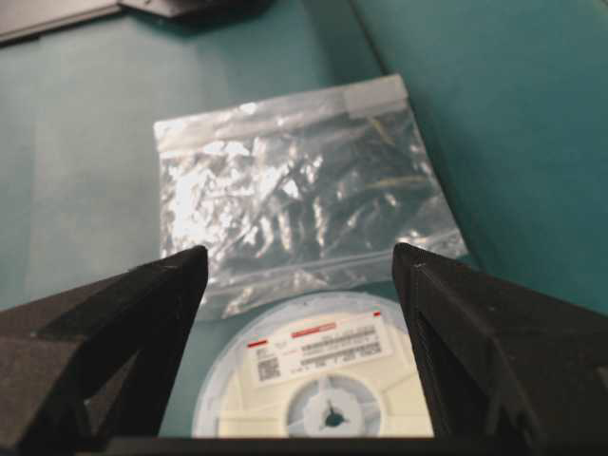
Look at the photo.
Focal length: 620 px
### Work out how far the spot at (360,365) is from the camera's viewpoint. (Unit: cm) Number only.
38.0

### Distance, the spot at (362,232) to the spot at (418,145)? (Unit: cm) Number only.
9.1

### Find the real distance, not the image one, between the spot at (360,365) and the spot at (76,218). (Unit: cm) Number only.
26.6

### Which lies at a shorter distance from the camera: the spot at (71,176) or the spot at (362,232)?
spot at (362,232)

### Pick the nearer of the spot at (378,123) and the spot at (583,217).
spot at (583,217)

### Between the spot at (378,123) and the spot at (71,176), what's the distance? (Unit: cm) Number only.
26.4

